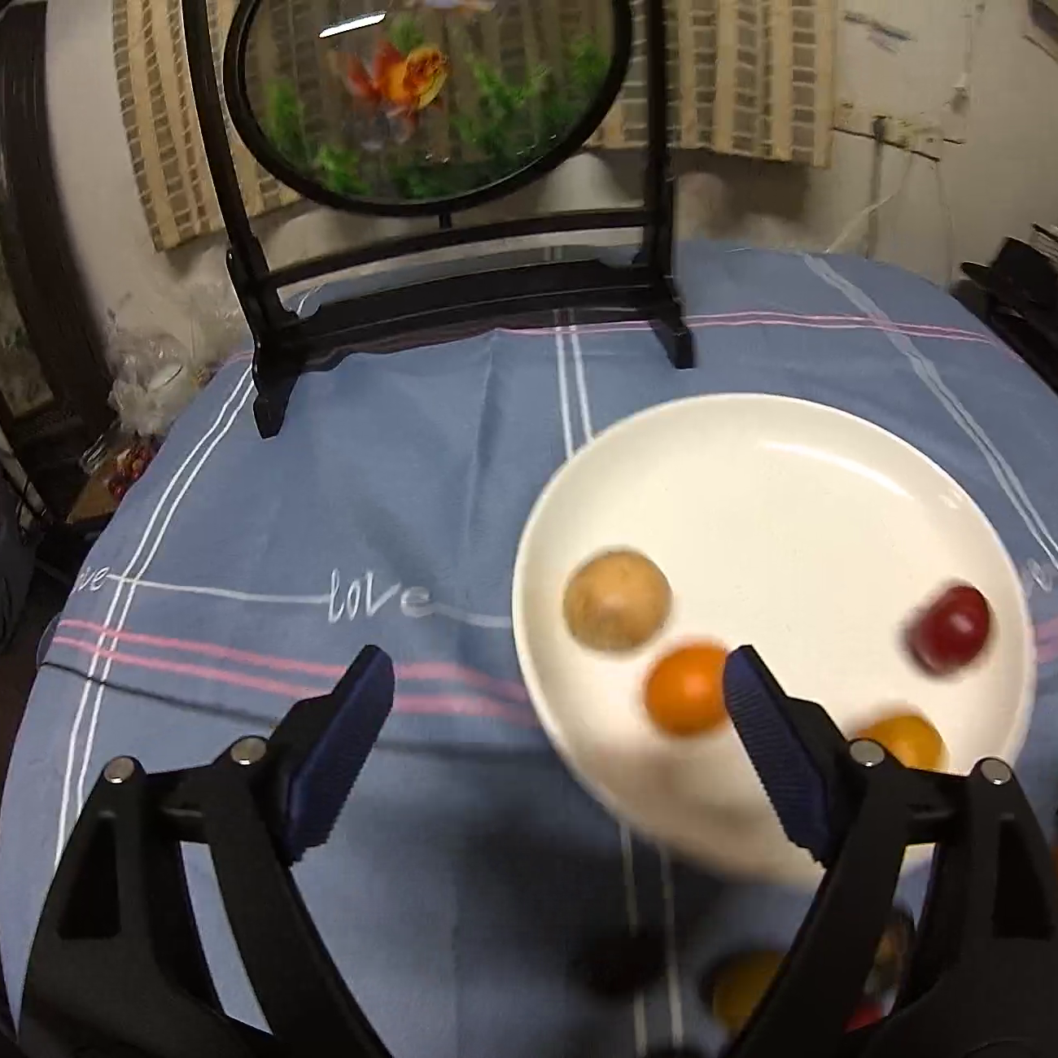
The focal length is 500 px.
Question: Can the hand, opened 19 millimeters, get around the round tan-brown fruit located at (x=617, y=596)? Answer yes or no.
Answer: No

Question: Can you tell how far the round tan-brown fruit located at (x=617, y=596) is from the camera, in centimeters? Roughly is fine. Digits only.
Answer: 19

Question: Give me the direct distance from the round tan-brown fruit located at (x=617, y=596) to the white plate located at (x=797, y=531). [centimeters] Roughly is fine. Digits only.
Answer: 12

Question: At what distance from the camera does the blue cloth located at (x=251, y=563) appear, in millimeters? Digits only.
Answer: 257

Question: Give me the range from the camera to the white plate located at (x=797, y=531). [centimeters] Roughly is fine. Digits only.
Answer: 24

